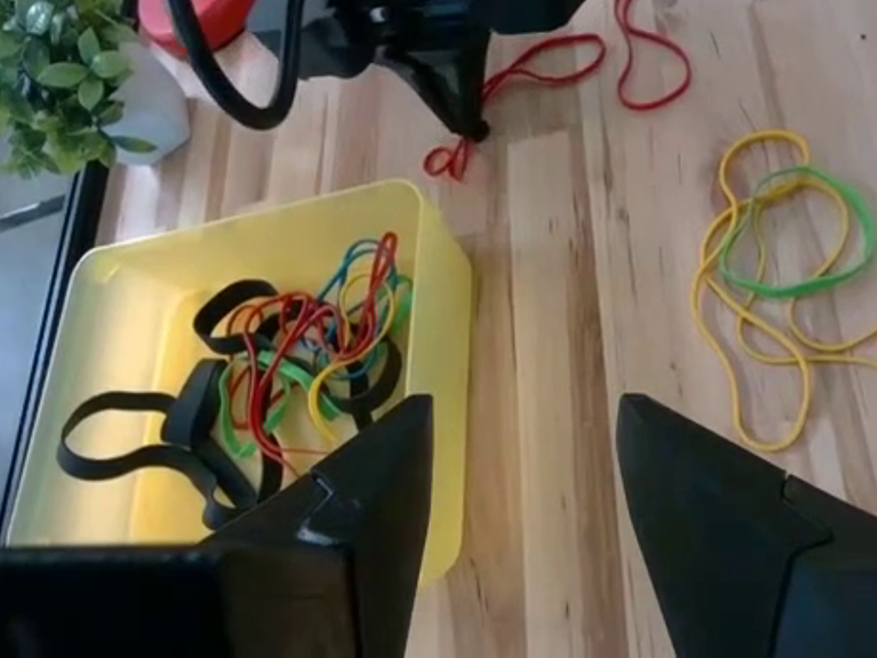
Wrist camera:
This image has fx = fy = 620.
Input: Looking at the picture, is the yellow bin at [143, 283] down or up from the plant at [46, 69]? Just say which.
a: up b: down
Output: b: down
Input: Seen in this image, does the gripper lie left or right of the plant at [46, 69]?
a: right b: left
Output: a: right
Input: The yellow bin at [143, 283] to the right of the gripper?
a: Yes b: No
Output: b: No
